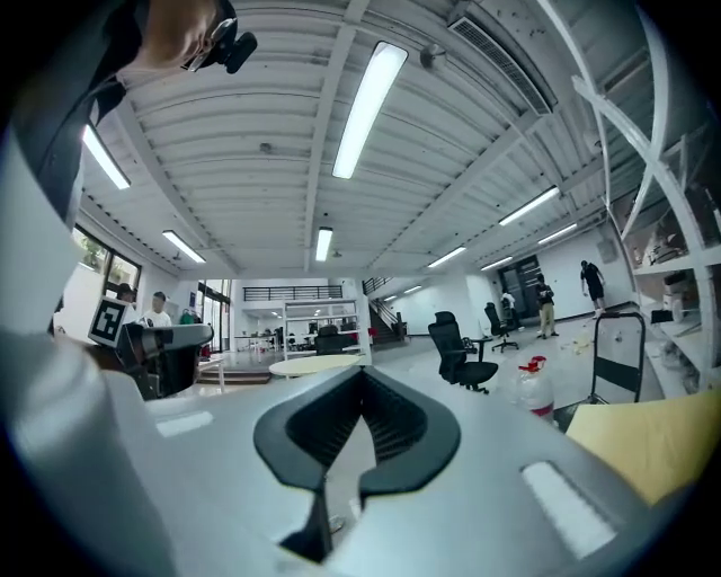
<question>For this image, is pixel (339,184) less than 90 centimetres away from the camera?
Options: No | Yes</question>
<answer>No</answer>
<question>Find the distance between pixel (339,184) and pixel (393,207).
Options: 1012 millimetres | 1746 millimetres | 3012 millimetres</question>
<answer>1012 millimetres</answer>
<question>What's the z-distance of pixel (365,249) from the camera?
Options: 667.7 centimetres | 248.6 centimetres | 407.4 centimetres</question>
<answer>407.4 centimetres</answer>
